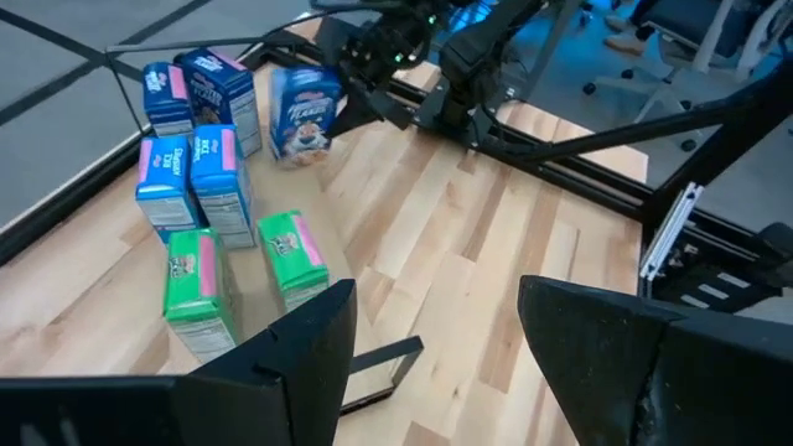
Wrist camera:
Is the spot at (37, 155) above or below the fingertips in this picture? Above.
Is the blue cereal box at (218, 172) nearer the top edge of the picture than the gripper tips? Yes.
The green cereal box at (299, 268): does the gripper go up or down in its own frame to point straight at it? Down.
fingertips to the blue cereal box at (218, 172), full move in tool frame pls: Left 0.181 m, down 0.025 m and forward 0.270 m.
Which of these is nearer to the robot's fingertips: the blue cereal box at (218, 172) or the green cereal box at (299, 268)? The green cereal box.
